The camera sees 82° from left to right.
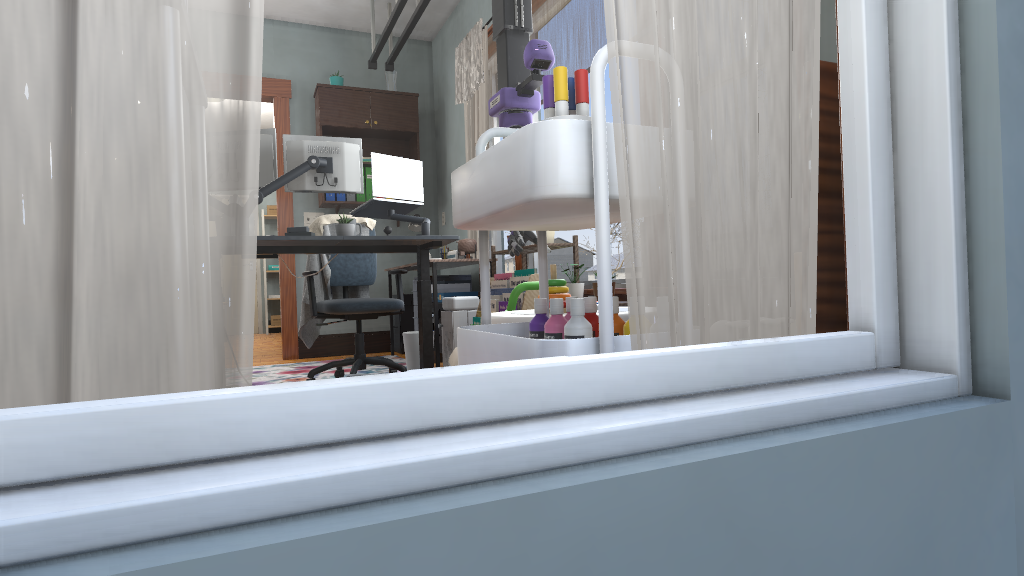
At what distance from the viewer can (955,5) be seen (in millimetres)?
559

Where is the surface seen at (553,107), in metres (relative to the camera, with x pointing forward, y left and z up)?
(0.799, -0.057, 0.246)

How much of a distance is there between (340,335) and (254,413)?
5.002m

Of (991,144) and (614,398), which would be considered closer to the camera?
(614,398)

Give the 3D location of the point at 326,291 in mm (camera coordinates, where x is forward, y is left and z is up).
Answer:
(3630, 1149, -22)

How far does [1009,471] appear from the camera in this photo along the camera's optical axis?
531 mm

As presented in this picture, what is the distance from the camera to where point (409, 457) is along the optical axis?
0.344m

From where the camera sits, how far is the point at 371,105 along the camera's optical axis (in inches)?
196.63

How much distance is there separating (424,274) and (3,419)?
299.4cm

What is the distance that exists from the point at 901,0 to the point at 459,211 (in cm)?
62.7

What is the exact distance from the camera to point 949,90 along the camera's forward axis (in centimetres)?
55.4

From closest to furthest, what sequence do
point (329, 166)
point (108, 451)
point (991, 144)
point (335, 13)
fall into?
point (108, 451) < point (991, 144) < point (329, 166) < point (335, 13)

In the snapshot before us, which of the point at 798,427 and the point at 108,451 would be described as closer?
the point at 108,451

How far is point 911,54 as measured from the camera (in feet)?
1.910

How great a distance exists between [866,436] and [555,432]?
0.838 feet

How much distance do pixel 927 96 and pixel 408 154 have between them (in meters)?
5.157

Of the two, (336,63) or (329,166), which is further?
(336,63)

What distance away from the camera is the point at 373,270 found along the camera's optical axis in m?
3.789

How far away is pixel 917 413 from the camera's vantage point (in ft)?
1.632

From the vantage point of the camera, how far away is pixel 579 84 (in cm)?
78.2

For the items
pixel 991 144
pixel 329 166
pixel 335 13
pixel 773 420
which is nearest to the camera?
pixel 773 420

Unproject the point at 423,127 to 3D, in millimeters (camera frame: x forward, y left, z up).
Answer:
(5501, 831, 1507)

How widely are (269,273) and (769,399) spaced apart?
29.891 ft
